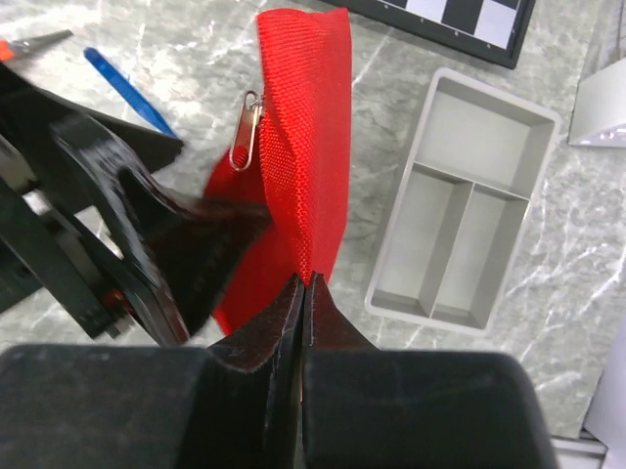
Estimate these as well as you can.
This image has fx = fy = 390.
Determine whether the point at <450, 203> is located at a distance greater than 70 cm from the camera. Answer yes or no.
No.
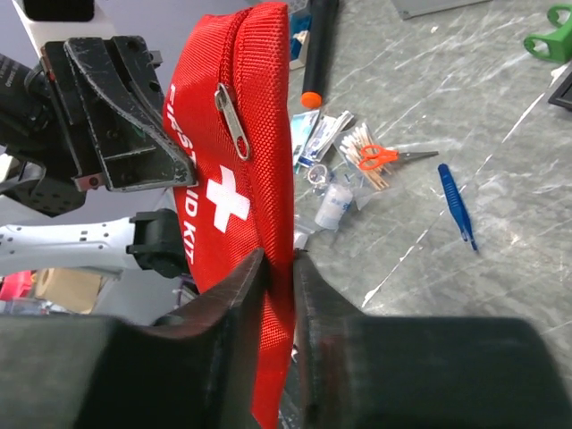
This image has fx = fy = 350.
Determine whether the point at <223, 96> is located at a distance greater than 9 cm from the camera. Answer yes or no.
Yes.
